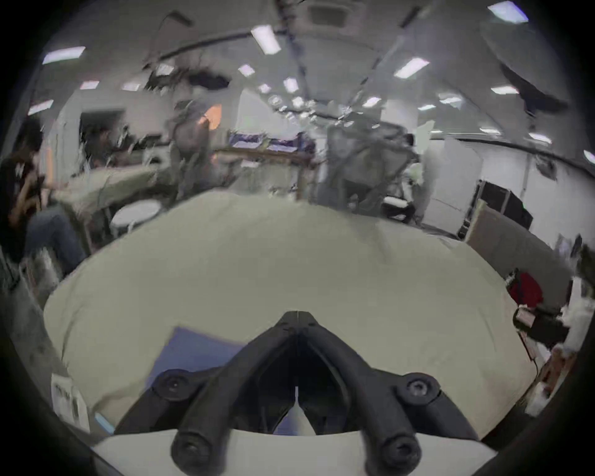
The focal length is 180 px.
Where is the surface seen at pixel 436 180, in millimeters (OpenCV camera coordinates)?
(2448, -1033, 2387)

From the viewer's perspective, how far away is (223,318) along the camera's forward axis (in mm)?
307

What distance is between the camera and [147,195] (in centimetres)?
129.6

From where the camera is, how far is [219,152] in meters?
1.65

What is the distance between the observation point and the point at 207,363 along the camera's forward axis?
215mm

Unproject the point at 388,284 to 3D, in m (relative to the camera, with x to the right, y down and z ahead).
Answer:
(0.274, 0.140, 0.478)

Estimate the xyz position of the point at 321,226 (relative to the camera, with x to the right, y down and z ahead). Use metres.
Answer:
(0.102, -0.051, 0.774)

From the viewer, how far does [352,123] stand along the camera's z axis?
76.8 cm

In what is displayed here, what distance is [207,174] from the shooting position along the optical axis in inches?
51.25

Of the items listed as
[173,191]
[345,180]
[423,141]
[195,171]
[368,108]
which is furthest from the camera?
[368,108]

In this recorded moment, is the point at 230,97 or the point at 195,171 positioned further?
the point at 230,97

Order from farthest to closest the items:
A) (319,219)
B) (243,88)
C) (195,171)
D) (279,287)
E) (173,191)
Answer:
1. (243,88)
2. (173,191)
3. (195,171)
4. (319,219)
5. (279,287)

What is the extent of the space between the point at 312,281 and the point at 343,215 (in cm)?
61.3

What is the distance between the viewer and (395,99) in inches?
156.50

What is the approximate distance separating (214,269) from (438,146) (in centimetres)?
384.7

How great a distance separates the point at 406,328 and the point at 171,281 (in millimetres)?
577

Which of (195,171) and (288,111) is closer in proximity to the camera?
(195,171)

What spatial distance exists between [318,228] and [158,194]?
5.758ft

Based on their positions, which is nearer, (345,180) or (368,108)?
(345,180)

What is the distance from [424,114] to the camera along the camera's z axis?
4.38 meters

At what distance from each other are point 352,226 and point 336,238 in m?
0.20

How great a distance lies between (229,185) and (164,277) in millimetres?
1376

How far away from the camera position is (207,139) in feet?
3.66
